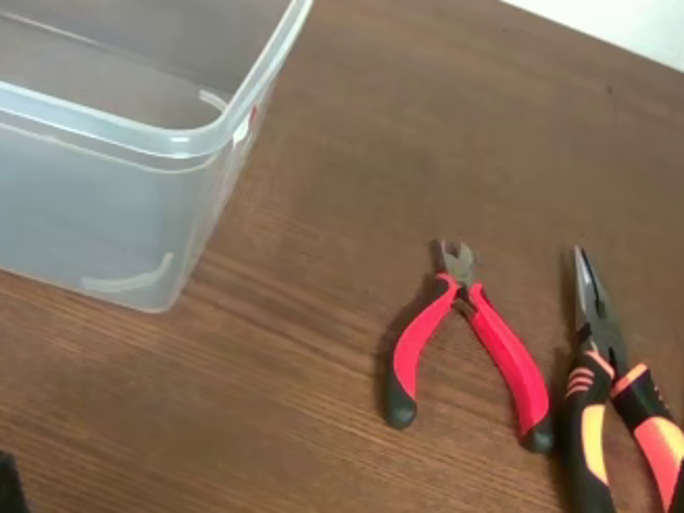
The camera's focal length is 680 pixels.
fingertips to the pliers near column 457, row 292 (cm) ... 22.5
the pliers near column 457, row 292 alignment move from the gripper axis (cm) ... right by 5.0, down by 8.2
